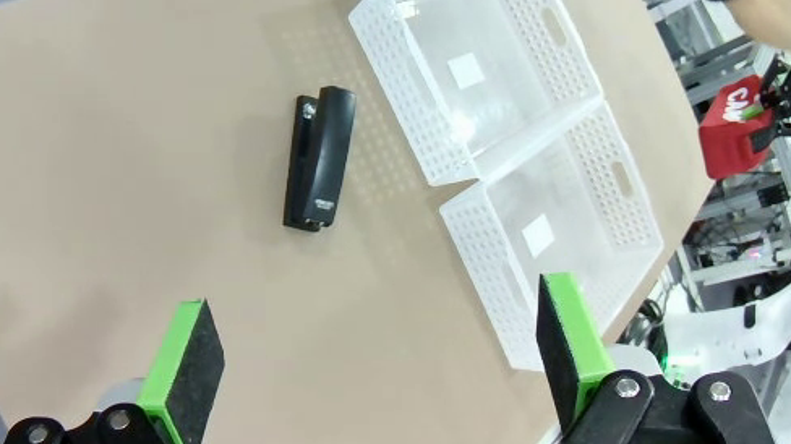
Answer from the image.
width across the stapler seen at (320, 159) (millimeters): 47
the stapler seen at (320, 159) actual length (millimeters): 117
the stapler seen at (320, 159) depth (millimeters): 461
